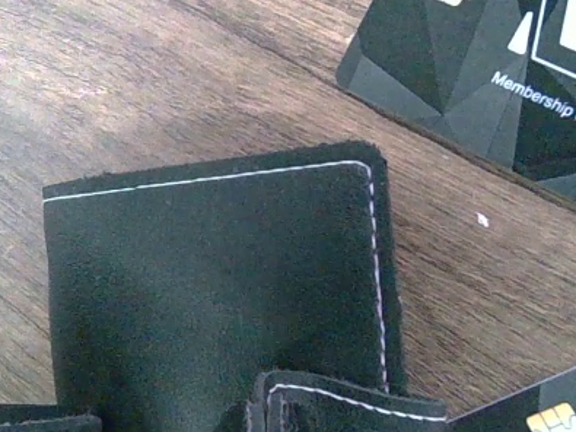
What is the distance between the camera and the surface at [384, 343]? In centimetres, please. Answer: 9.7
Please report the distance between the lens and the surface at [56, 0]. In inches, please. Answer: 5.3
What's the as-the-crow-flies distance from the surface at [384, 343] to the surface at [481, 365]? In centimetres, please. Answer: 2.7
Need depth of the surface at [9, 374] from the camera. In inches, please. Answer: 5.5
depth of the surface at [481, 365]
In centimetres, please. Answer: 11.1
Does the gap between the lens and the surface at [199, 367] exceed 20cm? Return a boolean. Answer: false
